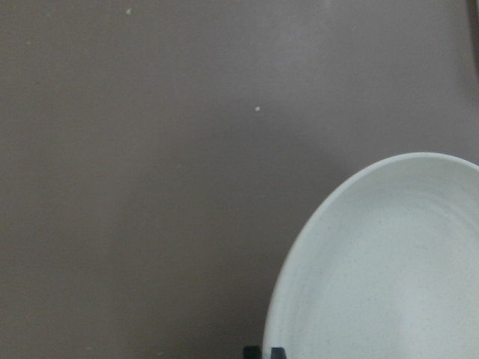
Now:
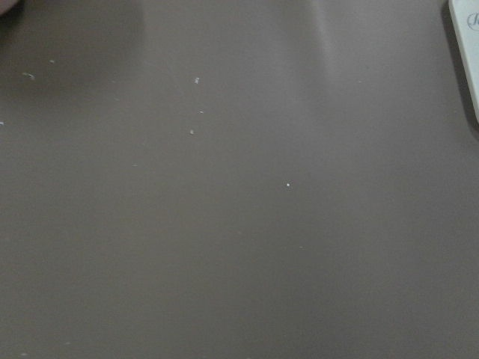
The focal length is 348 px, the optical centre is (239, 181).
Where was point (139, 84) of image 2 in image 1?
out of view
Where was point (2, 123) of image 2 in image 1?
out of view
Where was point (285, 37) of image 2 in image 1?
out of view
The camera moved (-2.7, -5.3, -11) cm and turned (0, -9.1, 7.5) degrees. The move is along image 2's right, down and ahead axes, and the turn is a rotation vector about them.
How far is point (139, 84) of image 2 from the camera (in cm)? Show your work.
Same point in image 1: out of view, so can't triangulate
Estimated depth ≈ 34.1 cm
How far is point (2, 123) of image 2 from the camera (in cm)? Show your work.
Same point in image 1: out of view, so can't triangulate
Estimated depth ≈ 31.6 cm
